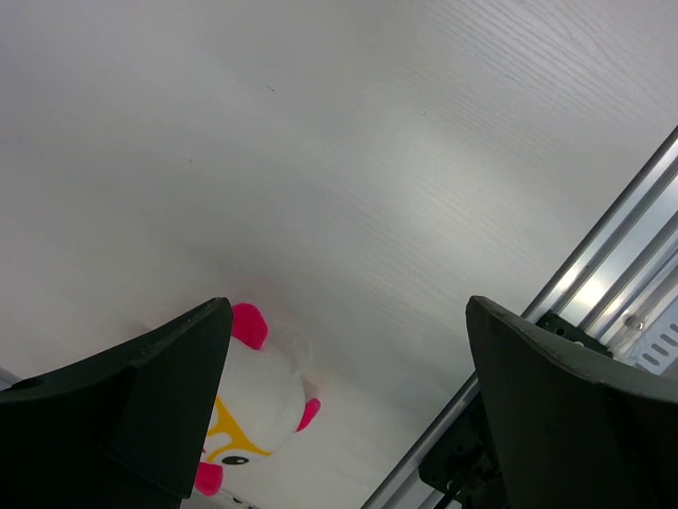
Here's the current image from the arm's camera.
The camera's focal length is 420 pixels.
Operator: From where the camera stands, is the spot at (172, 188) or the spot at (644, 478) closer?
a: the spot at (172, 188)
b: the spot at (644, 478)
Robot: b
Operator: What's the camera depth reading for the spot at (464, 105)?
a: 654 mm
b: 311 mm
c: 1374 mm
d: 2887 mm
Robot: b
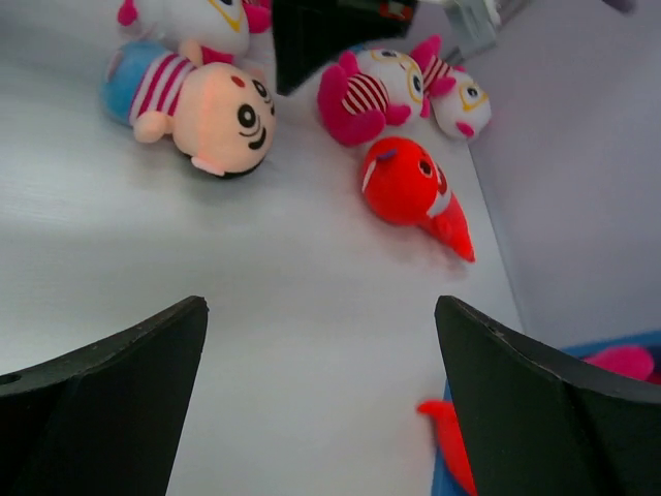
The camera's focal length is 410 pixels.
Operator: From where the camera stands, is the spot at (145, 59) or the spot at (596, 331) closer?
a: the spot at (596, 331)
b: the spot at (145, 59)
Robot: b
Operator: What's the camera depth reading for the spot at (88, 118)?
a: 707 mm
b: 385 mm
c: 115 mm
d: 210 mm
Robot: b
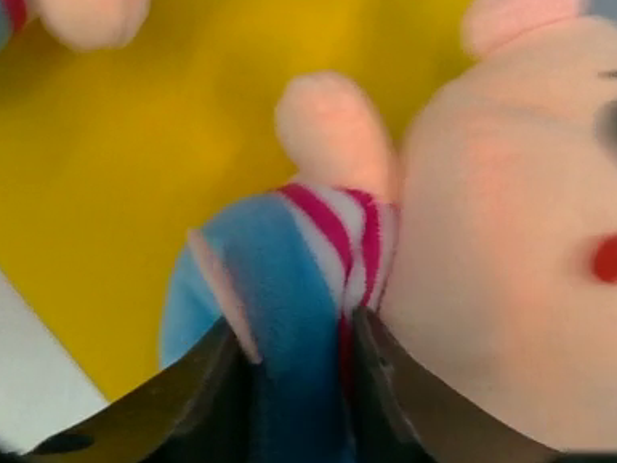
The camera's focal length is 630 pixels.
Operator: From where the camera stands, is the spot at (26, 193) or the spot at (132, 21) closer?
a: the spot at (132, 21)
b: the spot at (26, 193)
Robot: a
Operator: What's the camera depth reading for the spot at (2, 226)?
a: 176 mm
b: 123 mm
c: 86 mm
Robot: a
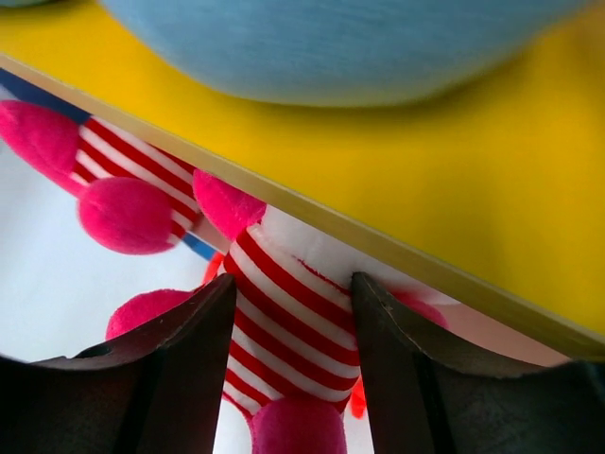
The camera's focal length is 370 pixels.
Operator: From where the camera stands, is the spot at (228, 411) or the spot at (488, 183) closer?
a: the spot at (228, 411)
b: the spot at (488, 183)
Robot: b
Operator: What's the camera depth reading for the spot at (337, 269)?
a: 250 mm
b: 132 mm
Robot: b
